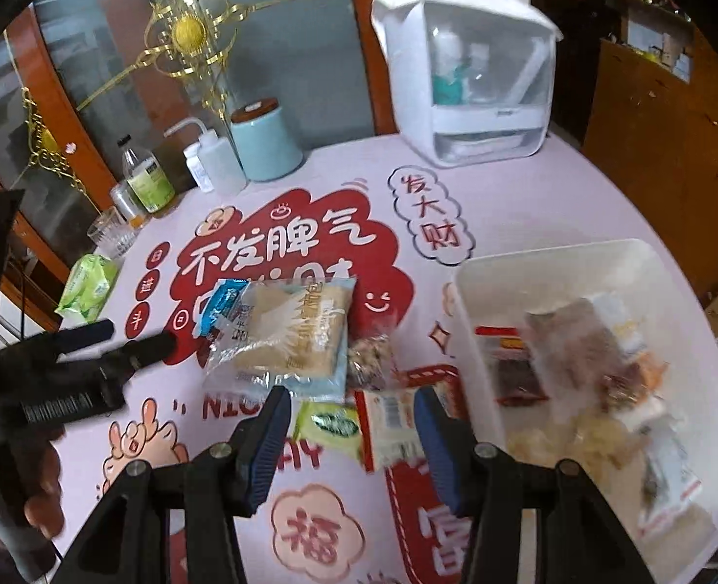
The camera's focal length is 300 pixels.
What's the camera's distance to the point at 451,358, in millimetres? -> 263 mm.
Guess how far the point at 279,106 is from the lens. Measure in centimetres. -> 42.3 cm.
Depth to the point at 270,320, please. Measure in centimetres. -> 26.7 cm.
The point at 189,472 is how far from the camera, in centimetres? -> 5.9 cm.
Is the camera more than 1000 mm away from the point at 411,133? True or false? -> False.
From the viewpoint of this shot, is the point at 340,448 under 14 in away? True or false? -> True.
